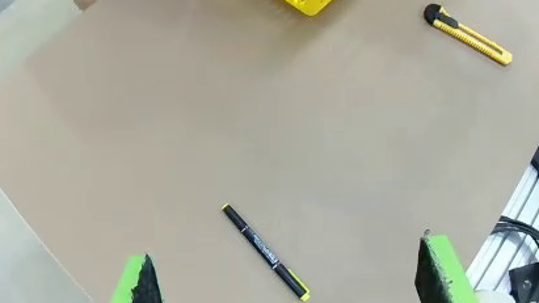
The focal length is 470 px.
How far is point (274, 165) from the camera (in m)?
0.538
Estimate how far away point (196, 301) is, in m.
0.465
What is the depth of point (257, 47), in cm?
61.1
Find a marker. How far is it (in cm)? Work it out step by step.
Pixel: (283, 273)
Endpoints: (224, 206), (308, 298)
Apparent size = sqrt((308 - 224)^2 + (298 - 206)^2) = 125 px
Physical size: about 13.4 cm
Distance from the camera = focal length * physical size / apparent size = 470 * 13.4 / 125 = 50.4 cm
